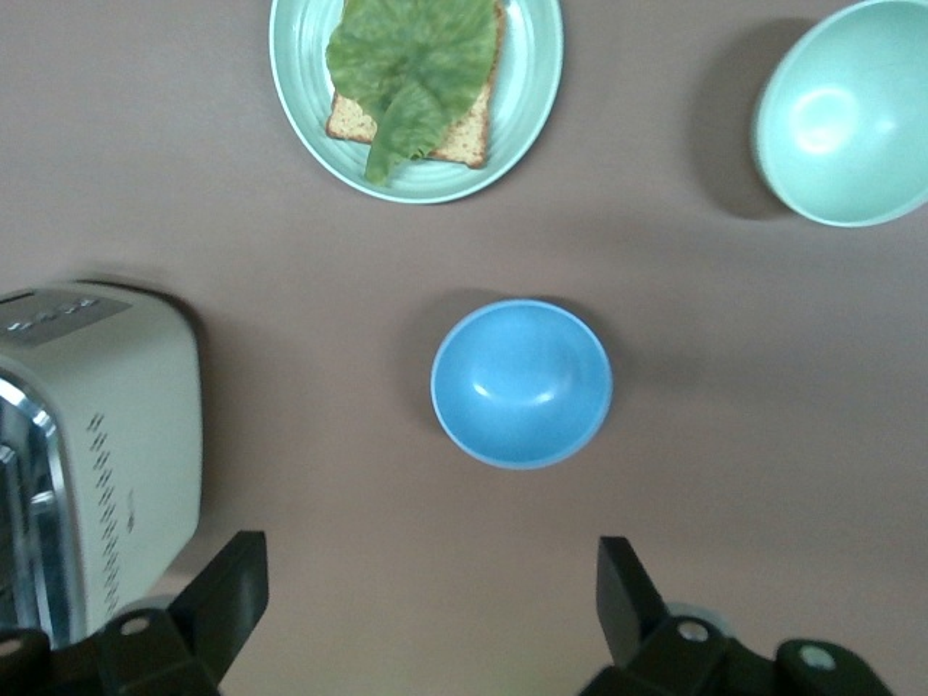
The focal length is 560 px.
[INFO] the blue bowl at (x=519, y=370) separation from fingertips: 30.8 cm
